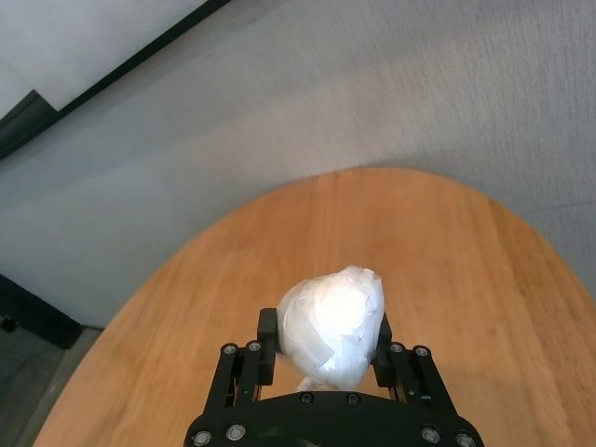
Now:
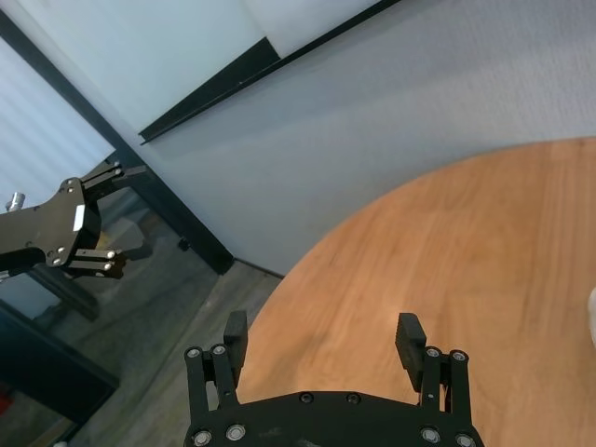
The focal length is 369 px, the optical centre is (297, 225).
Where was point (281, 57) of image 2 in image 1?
[57, 109]
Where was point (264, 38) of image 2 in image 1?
[33, 91]
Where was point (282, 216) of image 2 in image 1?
[118, 272]
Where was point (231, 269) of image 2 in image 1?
[79, 340]
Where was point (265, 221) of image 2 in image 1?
[102, 280]
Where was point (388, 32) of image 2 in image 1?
[156, 84]
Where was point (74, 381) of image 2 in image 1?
out of view
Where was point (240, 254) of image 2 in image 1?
[87, 320]
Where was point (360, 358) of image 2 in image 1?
[153, 429]
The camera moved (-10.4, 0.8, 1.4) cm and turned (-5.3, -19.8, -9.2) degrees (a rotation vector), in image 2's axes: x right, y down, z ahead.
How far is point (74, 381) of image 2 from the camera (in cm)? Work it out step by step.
Match in image 1: out of view, so can't triangulate
Depth by eye ≈ 215.6 cm
